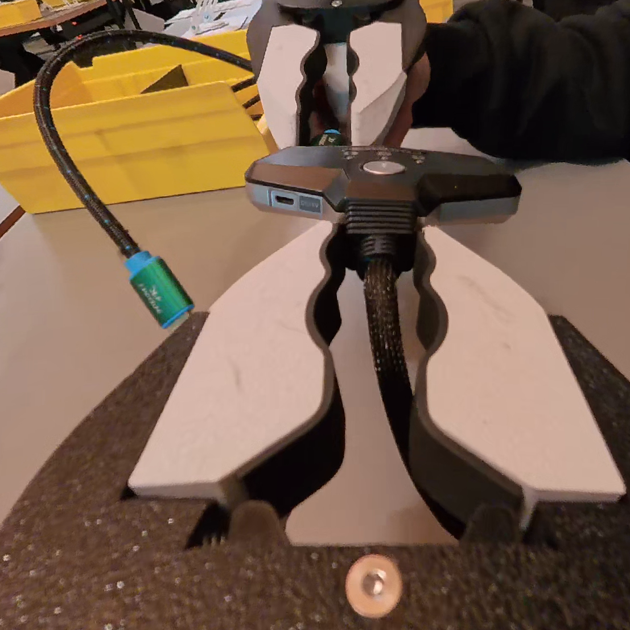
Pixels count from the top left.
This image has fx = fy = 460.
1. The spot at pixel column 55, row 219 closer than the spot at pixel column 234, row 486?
No.
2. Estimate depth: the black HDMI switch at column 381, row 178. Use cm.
Approx. 14.7 cm.
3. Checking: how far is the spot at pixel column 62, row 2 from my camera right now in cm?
Approx. 309.4 cm.
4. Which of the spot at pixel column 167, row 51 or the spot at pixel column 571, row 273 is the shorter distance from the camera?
The spot at pixel column 571, row 273.
